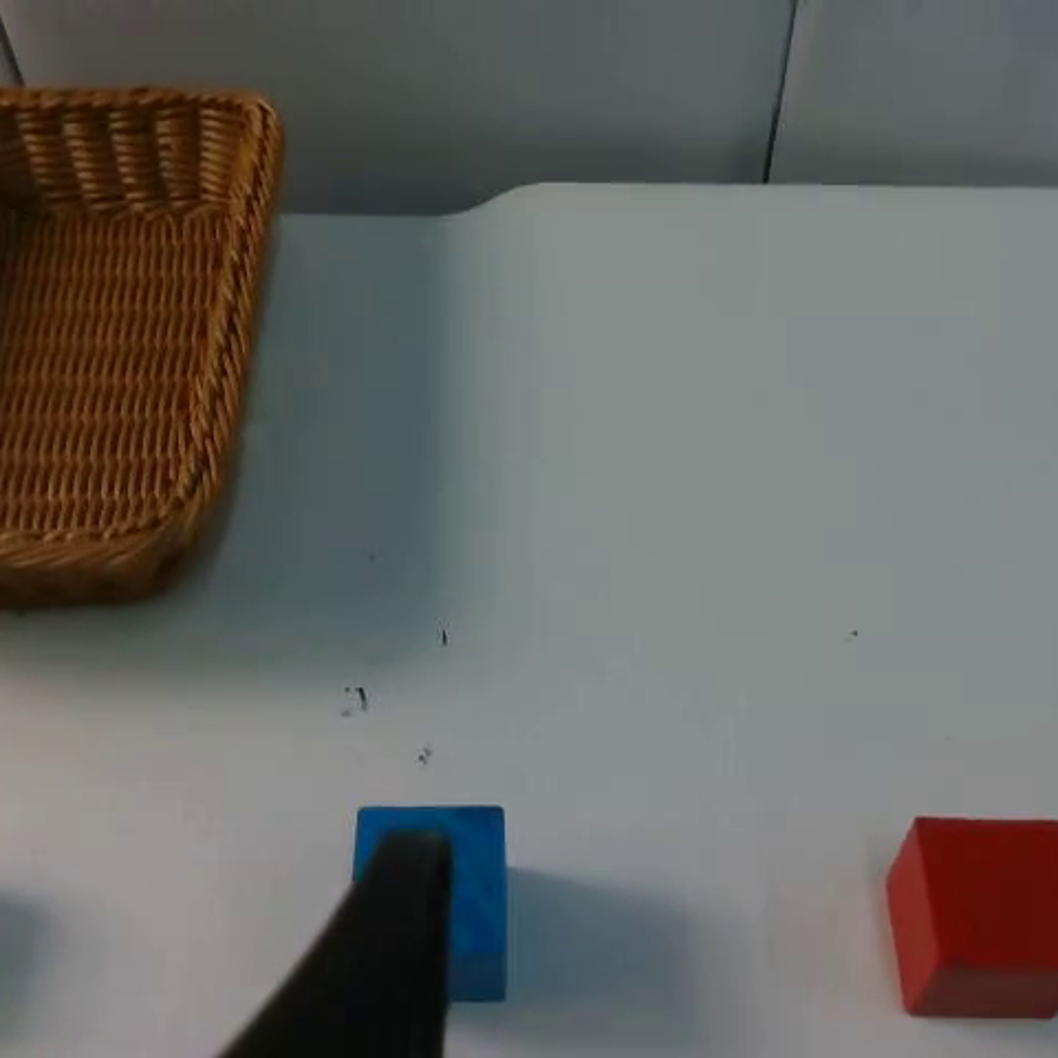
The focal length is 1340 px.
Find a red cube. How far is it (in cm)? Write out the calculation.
Pixel: (992, 915)
Endpoints: (991, 821), (991, 1017)
Size in the image = 1017 - 821 = 196 px
Physical size ≈ 6.5 cm
Distance = focal length · physical size / size in the image = 1340 · 6.5 / 196 = 44.4 cm
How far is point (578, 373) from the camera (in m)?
0.636
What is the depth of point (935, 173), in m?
0.740
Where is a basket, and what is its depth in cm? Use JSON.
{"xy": [7, 554], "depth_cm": 49.1}
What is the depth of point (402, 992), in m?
0.087
